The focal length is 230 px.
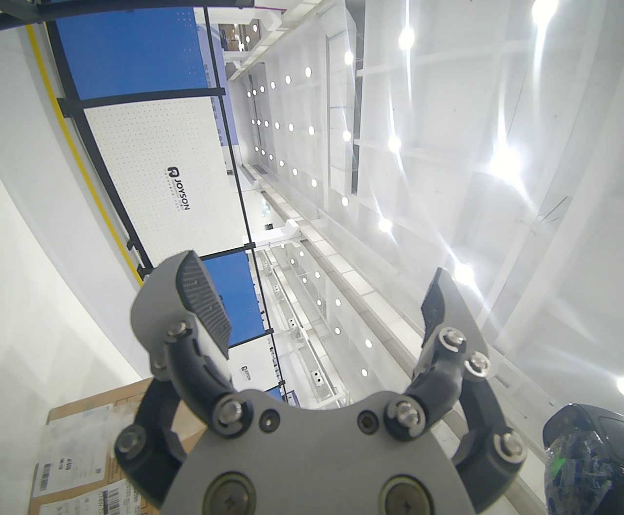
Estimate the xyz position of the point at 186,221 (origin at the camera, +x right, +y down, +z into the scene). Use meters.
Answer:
(-1.240, -0.345, 2.174)

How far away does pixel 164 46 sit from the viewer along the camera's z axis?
1601mm

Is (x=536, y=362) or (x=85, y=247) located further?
(x=536, y=362)

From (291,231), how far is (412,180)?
4340 millimetres

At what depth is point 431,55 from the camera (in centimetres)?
337.8

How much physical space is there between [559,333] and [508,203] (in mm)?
2129

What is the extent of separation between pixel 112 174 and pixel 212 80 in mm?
1112

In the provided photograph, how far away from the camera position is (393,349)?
5.031 m

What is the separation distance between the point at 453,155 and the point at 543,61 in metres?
1.585

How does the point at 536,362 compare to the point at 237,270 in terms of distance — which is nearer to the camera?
the point at 237,270

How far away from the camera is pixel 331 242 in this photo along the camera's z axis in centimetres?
742.3

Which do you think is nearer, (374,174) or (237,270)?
(237,270)

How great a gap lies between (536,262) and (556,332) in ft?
3.656

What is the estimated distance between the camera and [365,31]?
404.4 centimetres

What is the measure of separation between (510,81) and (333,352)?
22.276 ft

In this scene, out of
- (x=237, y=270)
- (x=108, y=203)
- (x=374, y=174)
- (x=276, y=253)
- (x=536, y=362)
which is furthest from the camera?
(x=276, y=253)

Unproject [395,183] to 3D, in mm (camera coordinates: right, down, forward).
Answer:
(1646, -1562, 4922)

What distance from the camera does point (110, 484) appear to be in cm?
24.0

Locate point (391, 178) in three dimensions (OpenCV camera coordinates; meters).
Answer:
(1.563, -1.686, 4.952)

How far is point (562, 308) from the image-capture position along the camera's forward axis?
311.0 centimetres

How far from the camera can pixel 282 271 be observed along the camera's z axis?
337.01 inches

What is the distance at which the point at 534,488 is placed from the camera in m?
2.947

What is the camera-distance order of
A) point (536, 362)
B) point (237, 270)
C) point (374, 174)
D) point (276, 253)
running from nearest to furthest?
point (237, 270)
point (536, 362)
point (374, 174)
point (276, 253)
